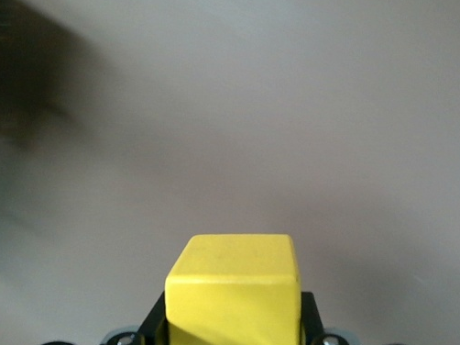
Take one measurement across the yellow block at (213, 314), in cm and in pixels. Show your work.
Actual span ≈ 4.9 cm
Endpoints: (166, 314), (300, 314)
Apparent span = 300 − 166 = 134 px
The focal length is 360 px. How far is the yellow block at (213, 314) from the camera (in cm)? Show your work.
Distance from the camera = focal length × actual span ÷ apparent span = 360 × 4.9 ÷ 134 = 13.2 cm
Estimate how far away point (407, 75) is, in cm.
36.3
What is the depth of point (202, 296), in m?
0.127
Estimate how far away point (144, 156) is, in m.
0.429
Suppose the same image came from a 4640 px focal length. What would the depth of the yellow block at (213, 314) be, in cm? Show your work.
Distance from the camera = focal length × actual span ÷ apparent span = 4640 × 4.9 ÷ 134 = 169.7 cm
